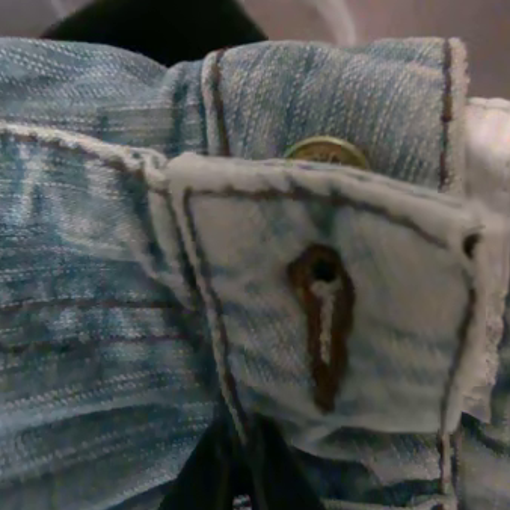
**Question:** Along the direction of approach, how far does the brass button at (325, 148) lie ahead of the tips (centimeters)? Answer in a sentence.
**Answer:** Depth-wise, along the approach, the brass button at (325, 148) lies in front of the fingers by 0.6 centimeters.

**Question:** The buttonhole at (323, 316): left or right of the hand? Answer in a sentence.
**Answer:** Relative to the end effector, the buttonhole at (323, 316) falls on the right.

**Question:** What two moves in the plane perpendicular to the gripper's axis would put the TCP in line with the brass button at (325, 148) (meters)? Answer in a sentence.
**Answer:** The alignment correction needed for the brass button at (325, 148) in gripper coordinates is 0.013 meters to the right and 0.056 meters up.

